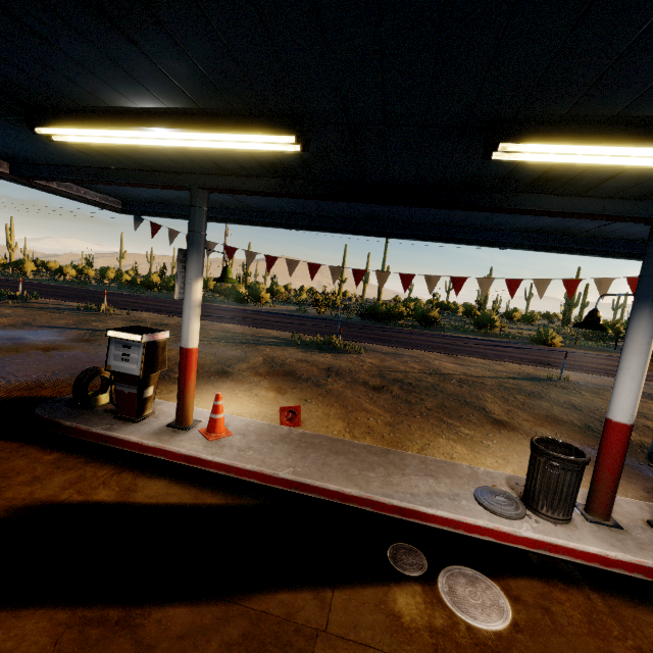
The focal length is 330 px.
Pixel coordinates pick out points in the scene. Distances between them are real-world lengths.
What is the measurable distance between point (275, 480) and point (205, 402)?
10.7 ft

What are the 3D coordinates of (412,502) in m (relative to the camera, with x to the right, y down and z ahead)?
(1.12, 2.30, 4.26)

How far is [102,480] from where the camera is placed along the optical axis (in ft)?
14.0

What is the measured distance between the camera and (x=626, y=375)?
4.12 meters

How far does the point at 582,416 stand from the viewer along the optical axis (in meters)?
8.61

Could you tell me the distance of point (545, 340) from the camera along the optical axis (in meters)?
22.5

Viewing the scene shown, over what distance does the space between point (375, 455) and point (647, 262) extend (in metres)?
4.47

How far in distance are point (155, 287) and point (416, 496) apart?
110ft

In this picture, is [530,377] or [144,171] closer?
[144,171]

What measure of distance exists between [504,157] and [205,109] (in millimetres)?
2682

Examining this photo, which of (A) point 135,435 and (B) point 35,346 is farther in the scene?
(B) point 35,346

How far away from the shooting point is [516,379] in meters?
11.7

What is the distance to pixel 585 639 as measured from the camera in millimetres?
2934

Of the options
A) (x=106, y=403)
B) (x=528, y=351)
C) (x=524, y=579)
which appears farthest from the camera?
(x=528, y=351)

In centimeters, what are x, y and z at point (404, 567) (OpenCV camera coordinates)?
(83, 256, 347)

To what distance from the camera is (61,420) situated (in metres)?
5.25

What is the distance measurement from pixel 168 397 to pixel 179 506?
371 cm

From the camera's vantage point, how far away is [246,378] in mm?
8797

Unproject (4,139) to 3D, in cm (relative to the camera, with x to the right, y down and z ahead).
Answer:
(-443, -257, 449)

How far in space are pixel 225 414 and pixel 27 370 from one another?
5.44 meters

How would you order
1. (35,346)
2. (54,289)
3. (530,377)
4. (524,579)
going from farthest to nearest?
(54,289)
(530,377)
(35,346)
(524,579)

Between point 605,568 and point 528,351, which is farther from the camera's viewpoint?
point 528,351

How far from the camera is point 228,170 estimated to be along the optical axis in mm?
4688
